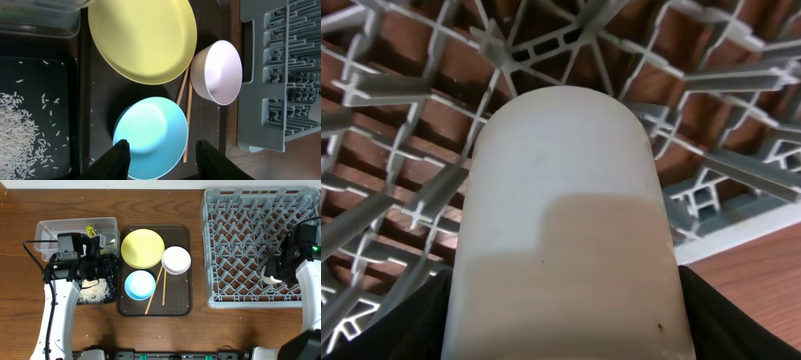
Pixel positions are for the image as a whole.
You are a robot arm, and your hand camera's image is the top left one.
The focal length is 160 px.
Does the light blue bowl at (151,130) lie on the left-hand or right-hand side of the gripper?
left
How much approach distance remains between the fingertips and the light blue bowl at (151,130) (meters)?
0.145
